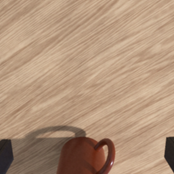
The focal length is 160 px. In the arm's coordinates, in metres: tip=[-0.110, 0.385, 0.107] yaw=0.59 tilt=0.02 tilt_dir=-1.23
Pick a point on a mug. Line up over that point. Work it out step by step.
Mug: pixel (85, 164)
Where the gripper would land: (87, 81)
Offset right in the image ≈ -0.005 m
Offset up in the image ≈ -0.098 m
Image right, in the arm's axes = (cos(yaw), sin(yaw)) = (cos(0.59), sin(0.59)) = (0.831, 0.556)
Image up, in the arm's axes = (-sin(yaw), cos(yaw)) = (-0.556, 0.831)
Move = offset right · image right + offset up · image up = -0.005 · (0.831, 0.556) + (-0.098) · (-0.556, 0.831) = (0.050, -0.084) m
Goal = tip + move = (-0.110, 0.385) + (0.050, -0.084) = (-0.060, 0.301) m
Distance to move = √(0.050² + (-0.084)²) = 0.098 m
Already lined up (within 0.02 m)? 0.098 ≥ 0.02, so no
